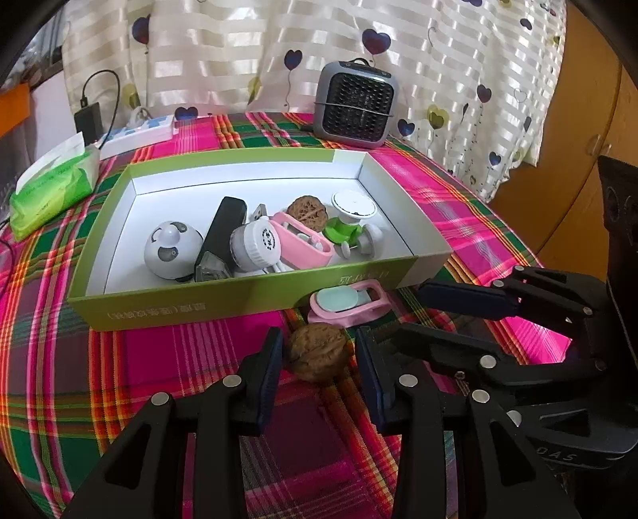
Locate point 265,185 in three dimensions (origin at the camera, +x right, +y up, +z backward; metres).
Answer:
(-0.051, 0.080, -0.218)

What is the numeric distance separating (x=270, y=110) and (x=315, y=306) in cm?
46.4

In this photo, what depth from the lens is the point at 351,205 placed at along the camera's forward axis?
165mm

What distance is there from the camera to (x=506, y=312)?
105mm

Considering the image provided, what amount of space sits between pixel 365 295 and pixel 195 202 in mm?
159

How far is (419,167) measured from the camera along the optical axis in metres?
0.351

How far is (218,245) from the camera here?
0.416 ft

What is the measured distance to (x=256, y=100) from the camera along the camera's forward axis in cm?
38.6

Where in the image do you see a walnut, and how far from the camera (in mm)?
[318,352], 107 mm

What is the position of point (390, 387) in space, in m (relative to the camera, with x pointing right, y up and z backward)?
(0.024, -0.038, -0.072)

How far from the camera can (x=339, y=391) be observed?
11.5 cm

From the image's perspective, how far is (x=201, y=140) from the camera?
0.942 ft

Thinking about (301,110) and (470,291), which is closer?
(470,291)

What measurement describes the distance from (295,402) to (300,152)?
20.6cm

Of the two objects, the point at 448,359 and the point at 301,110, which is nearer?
the point at 448,359

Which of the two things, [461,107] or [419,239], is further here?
[461,107]

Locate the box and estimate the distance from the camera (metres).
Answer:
(247,293), 0.116 metres

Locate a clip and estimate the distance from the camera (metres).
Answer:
(347,304), 0.126 metres

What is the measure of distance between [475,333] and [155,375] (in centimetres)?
21.0

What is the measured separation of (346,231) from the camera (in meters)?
0.178
